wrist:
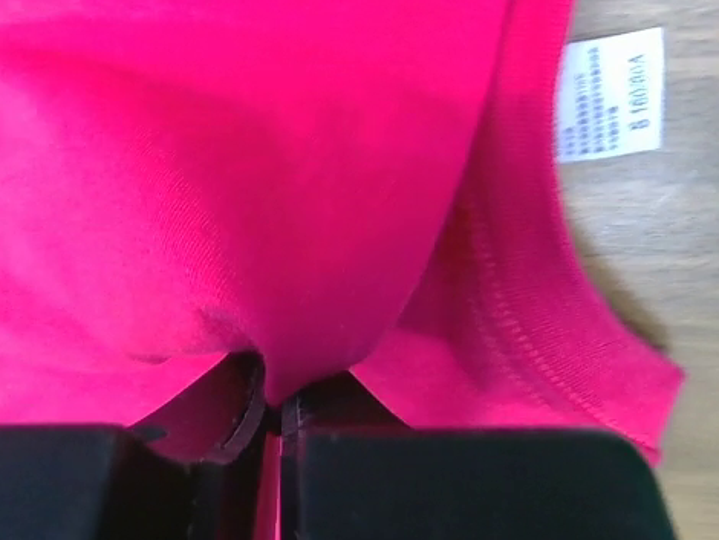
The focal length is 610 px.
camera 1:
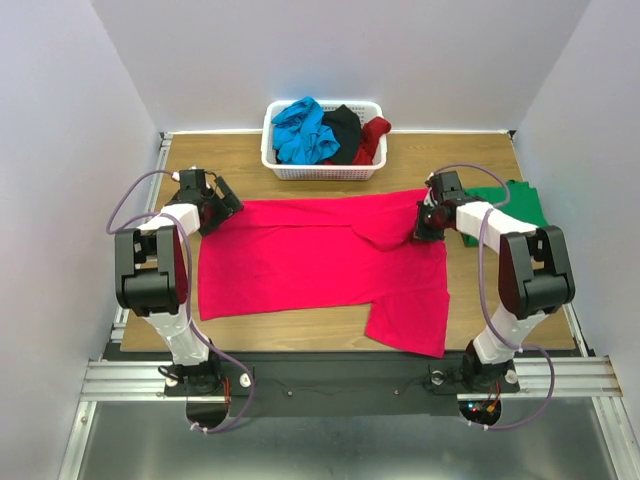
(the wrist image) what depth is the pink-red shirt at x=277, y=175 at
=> 126 millimetres from the camera.
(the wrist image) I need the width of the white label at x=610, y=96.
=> Close to 20 millimetres.
